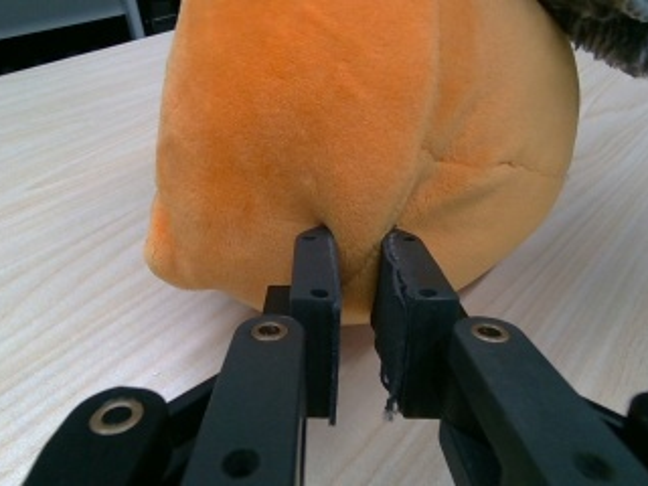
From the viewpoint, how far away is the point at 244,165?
0.362ft

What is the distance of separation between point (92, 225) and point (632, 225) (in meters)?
0.247

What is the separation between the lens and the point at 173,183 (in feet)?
0.346

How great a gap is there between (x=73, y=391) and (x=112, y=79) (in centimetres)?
26.2

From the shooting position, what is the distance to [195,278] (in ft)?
0.375

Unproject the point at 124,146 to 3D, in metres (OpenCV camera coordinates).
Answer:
(-0.115, -0.055, 0.250)

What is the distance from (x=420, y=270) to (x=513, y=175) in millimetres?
61

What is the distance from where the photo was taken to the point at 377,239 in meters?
0.097

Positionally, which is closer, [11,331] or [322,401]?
[322,401]

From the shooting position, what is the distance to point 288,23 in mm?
96

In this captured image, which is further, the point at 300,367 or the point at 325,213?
the point at 325,213

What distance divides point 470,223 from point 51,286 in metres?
0.157

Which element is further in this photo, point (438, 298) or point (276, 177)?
point (276, 177)

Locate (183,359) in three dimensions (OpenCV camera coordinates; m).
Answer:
(-0.048, 0.039, 0.148)

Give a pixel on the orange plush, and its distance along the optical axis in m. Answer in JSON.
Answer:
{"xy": [345, 122], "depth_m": 0.104}

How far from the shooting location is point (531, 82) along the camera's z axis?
0.122 meters

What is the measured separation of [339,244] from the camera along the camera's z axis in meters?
0.097

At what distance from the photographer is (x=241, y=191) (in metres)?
0.102
